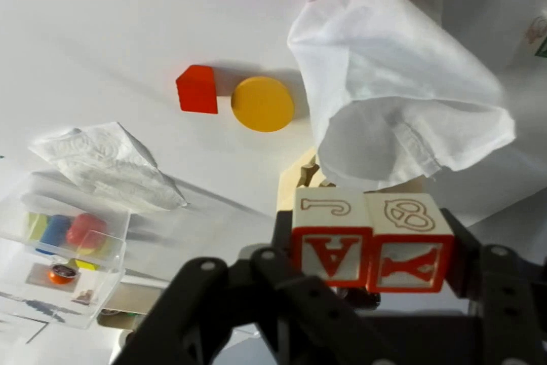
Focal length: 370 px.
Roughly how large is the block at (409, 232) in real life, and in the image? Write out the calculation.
Physical span ≈ 4.1 cm
Edge pixels: (409, 193), (409, 292)
Span in pixels = 292 − 193 = 99 px
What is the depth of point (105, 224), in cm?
60.5
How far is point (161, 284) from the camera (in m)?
0.82
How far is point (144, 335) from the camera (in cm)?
8.7
